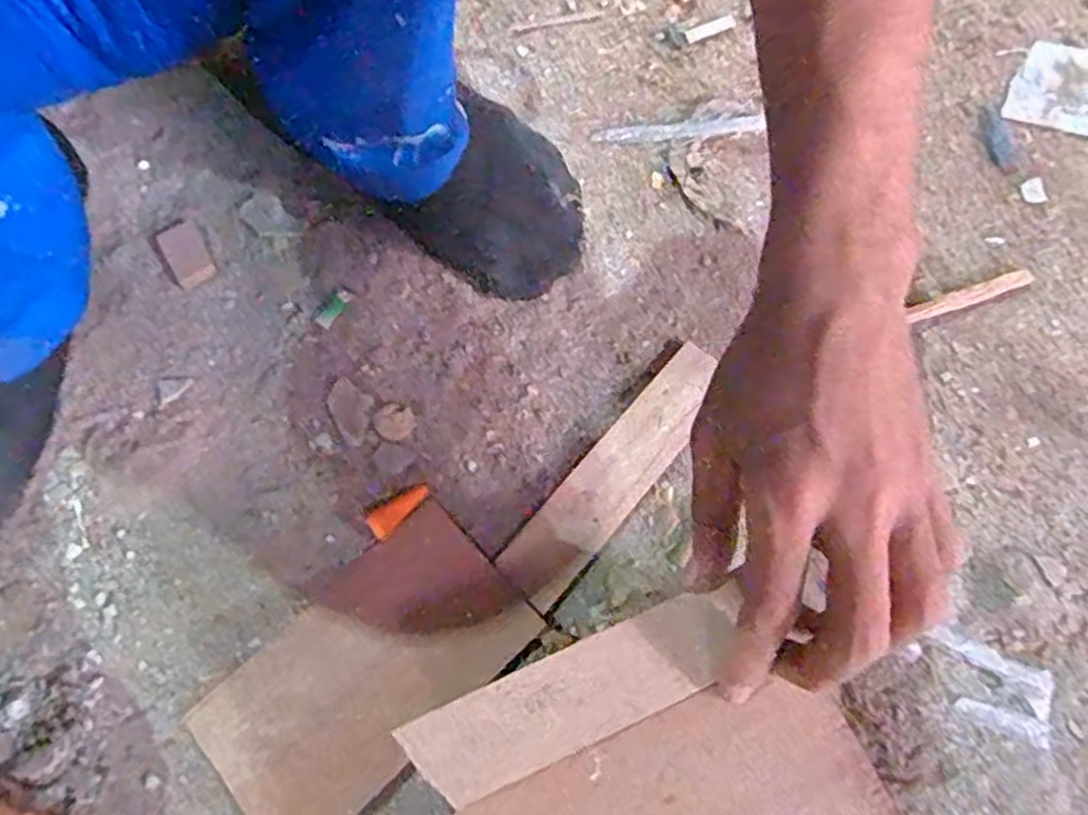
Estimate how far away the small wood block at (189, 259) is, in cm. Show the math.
Endpoints: (171, 225), (200, 283)
Real size ≈ 3.7 cm
Size in the image = √((200 - 171)² + (283 - 225)²) = 65 px
Focal length ≈ 770 px
Depth = focal length · real size / size in the image = 770 · 3.7 / 65 = 43.8 cm
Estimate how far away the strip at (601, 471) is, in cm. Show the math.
Endpoints: (714, 360), (518, 589)
Real size ≈ 15.7 cm
Size in the image = √((714 - 518)² + (589 - 360)²) = 301 px
Depth = focal length · real size / size in the image = 770 · 15.7 / 301 = 40.2 cm
